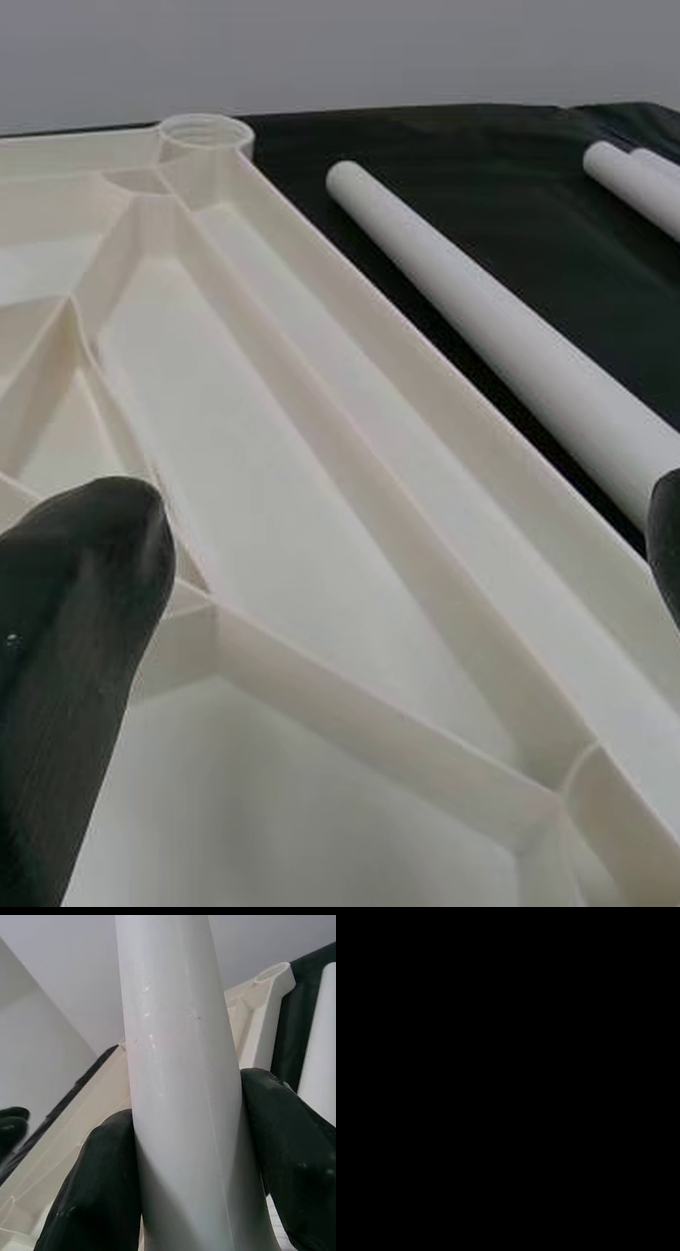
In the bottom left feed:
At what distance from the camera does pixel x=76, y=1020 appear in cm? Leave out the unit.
82.8
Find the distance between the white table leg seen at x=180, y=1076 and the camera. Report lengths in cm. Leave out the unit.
7.4
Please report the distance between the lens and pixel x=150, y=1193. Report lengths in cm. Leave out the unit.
7.2
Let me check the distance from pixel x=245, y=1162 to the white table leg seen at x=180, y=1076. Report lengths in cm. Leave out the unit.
2.8
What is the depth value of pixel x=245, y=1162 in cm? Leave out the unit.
7.2
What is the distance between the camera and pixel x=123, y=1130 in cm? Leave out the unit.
7.6
